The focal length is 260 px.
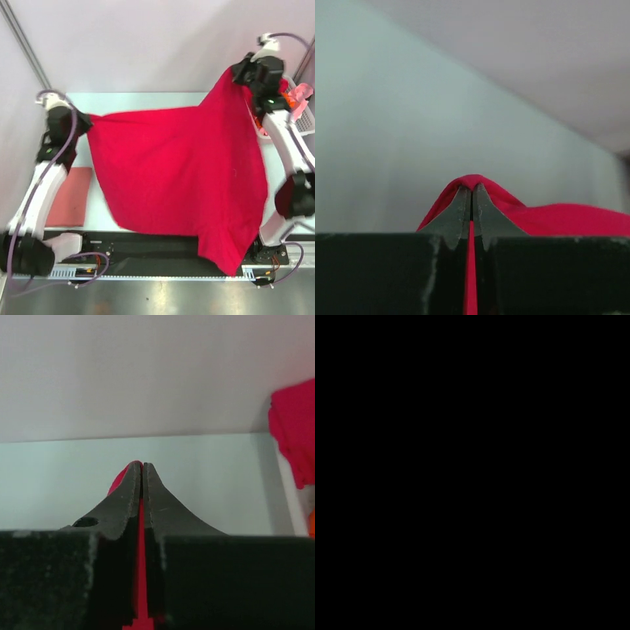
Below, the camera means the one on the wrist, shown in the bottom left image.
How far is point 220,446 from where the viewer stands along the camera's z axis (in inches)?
22.52

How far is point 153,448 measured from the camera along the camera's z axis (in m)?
0.588

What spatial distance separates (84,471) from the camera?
0.596 meters

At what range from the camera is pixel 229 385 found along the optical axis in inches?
16.01

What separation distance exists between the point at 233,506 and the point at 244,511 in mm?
25

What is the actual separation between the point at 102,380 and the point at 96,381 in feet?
0.037

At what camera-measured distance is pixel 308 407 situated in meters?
0.420

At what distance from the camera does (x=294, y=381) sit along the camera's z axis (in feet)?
1.301

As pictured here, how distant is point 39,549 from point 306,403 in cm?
48.0

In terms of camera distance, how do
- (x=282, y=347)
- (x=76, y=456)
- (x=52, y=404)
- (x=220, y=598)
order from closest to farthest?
(x=220, y=598) → (x=282, y=347) → (x=52, y=404) → (x=76, y=456)

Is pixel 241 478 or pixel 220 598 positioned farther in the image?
pixel 241 478

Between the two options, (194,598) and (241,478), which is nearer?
(194,598)

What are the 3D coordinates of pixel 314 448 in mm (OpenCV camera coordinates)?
(261, -39, 433)

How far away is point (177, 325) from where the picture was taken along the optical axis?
0.313 metres

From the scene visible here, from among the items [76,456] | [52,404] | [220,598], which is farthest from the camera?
[76,456]

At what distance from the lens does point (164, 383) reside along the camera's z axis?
0.404 m

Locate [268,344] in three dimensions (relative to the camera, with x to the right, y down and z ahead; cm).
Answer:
(14.3, -16.6, 33.1)

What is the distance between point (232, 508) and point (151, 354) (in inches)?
13.37

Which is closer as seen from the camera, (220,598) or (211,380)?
(220,598)

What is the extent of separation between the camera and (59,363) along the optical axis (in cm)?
36.8

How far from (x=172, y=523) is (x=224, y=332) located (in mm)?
321

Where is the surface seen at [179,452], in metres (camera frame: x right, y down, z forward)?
(0.045, -0.044, 0.579)

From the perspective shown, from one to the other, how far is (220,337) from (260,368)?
0.086 meters
